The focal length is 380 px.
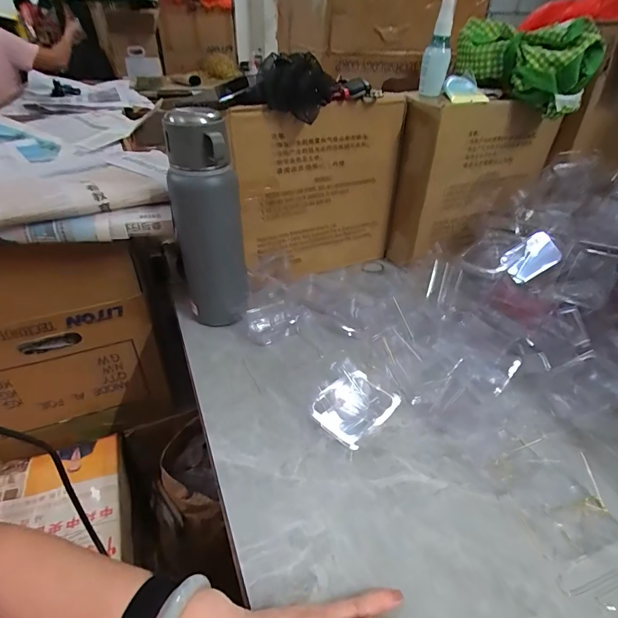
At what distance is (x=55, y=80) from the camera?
4.717ft

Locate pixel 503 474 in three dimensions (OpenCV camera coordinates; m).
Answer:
(0.199, 0.170, 0.383)

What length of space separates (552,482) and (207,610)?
0.34m

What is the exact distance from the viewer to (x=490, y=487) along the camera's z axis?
37.4 centimetres

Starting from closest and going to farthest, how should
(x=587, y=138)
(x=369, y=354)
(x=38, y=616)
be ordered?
(x=38, y=616)
(x=369, y=354)
(x=587, y=138)

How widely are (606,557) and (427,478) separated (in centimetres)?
15.6

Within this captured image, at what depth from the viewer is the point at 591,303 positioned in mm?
532

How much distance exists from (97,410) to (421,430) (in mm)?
634

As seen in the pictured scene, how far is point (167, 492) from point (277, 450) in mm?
377

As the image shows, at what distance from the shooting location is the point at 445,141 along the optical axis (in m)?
0.57

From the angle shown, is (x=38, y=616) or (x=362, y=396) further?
(x=362, y=396)

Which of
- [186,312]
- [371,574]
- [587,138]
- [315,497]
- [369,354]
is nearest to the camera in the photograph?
[371,574]

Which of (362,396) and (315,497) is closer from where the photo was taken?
(315,497)

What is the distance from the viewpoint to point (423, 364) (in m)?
0.48

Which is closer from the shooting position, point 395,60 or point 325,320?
point 325,320

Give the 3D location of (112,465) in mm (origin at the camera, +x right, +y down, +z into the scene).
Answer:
(-359, 287, 700)

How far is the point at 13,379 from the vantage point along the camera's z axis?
2.115 ft

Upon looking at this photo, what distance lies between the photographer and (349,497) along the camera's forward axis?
0.36m

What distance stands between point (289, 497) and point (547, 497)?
0.25m

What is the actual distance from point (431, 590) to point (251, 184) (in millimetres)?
509

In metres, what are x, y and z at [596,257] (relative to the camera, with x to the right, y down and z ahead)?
(0.413, -0.074, 0.540)

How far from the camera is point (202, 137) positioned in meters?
0.45

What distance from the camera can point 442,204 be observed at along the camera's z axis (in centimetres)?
64.4
